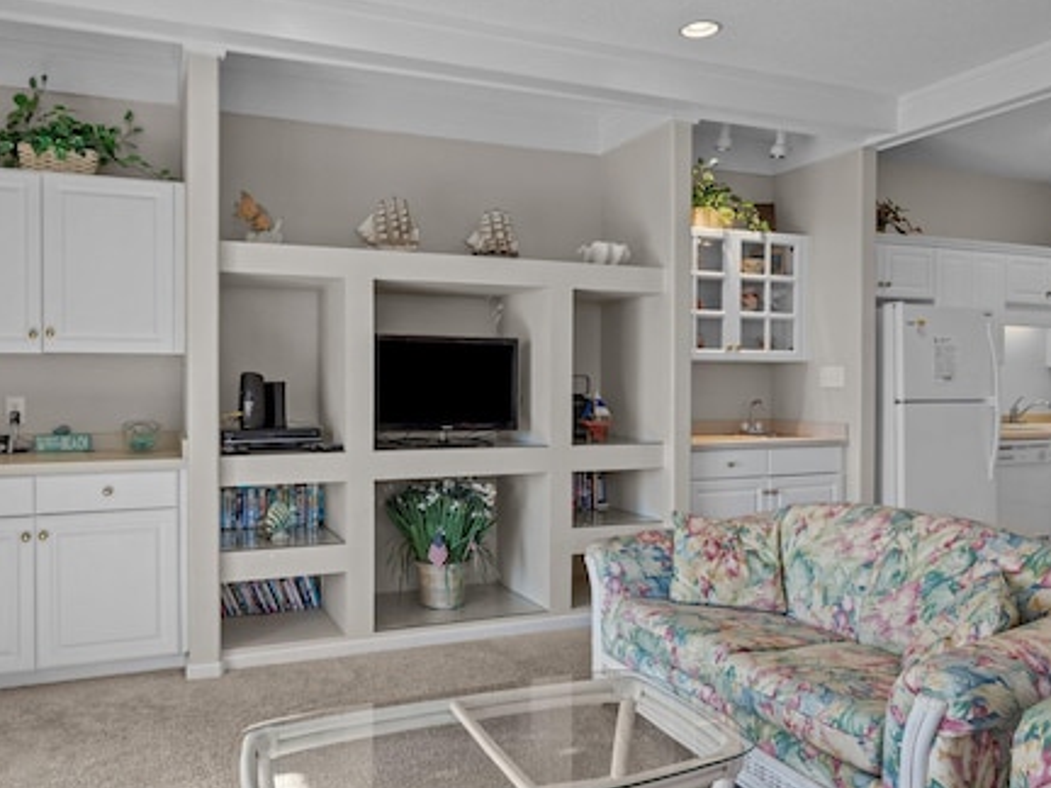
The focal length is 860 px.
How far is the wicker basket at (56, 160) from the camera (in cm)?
346.5
